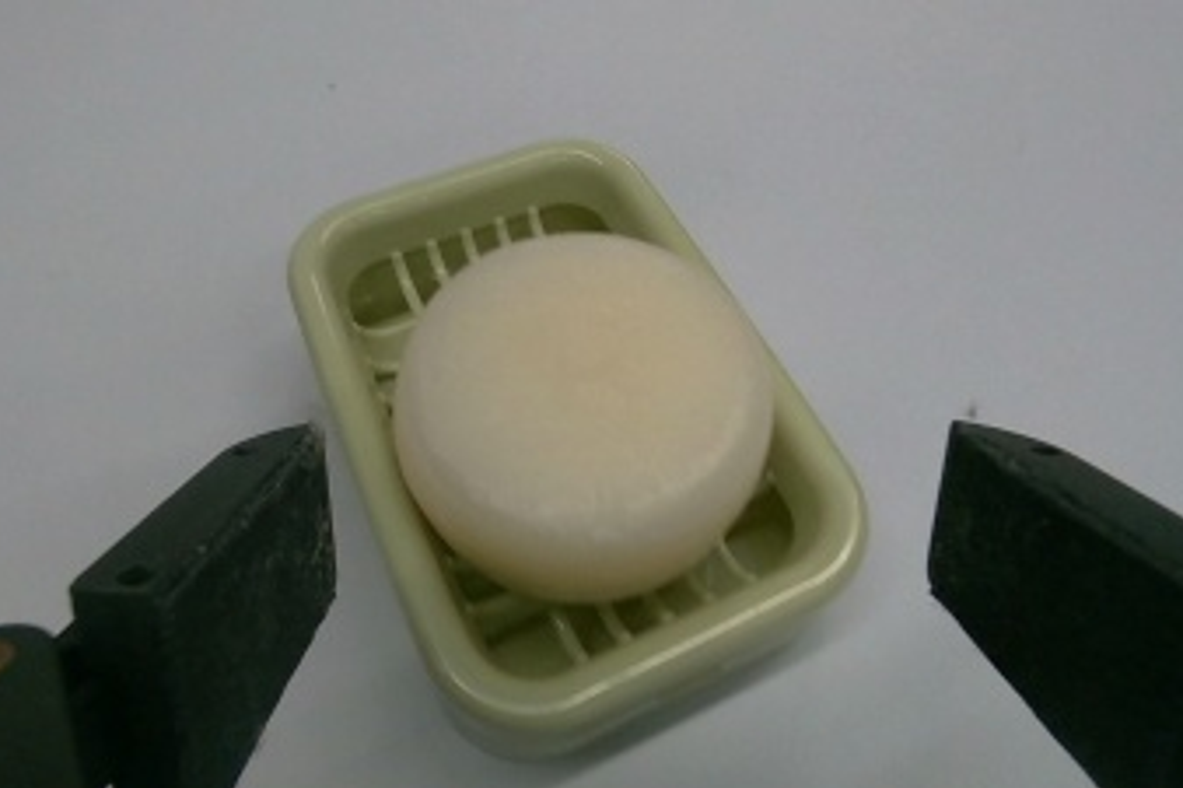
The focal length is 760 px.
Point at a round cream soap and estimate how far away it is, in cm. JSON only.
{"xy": [586, 390], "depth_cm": 12.3}
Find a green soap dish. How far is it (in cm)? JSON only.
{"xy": [551, 705], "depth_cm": 12.0}
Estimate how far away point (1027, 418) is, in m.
0.183
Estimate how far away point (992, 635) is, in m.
0.087
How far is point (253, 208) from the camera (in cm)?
21.3
